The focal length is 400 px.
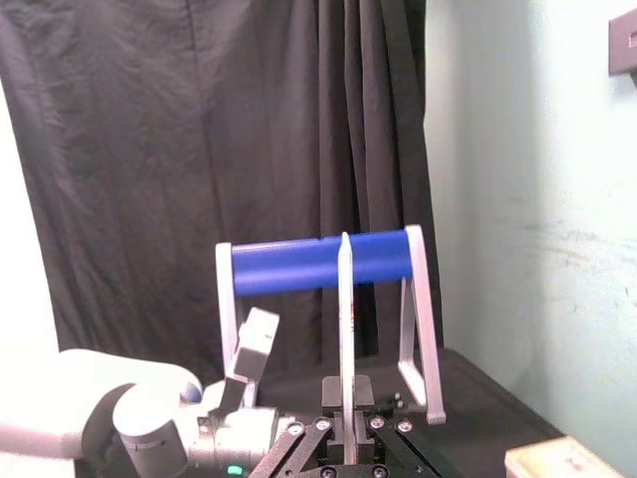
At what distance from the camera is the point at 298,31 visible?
112.1 cm

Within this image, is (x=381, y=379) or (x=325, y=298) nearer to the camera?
(x=381, y=379)

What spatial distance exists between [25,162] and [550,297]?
1.54 metres

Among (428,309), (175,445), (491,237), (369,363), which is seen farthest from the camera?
(491,237)

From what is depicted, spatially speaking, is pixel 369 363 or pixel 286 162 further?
pixel 286 162

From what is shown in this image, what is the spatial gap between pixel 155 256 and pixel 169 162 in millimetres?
306

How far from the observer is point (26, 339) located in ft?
4.29

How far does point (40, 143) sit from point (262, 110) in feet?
2.35

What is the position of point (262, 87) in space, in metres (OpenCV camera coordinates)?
(-0.168, -0.457, 1.201)

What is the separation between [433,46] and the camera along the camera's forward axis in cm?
124.2

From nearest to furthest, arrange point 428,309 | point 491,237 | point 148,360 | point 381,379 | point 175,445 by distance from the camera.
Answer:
point 175,445, point 428,309, point 381,379, point 491,237, point 148,360

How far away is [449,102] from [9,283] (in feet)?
4.95

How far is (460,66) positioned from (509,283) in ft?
2.02

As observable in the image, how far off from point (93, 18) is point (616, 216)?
1468 mm

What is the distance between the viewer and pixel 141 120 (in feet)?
4.06

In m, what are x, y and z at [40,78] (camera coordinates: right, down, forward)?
(-0.865, -0.500, 1.238)

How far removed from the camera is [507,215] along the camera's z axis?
98.9 cm

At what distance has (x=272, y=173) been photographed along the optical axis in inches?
48.46

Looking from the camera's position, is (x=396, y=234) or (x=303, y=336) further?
(x=303, y=336)

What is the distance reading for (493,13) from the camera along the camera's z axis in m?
0.95

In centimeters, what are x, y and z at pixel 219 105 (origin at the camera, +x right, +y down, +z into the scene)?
(-30.3, -40.7, 121.6)

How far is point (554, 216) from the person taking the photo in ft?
2.74

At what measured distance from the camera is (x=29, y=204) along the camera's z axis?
126.2 centimetres
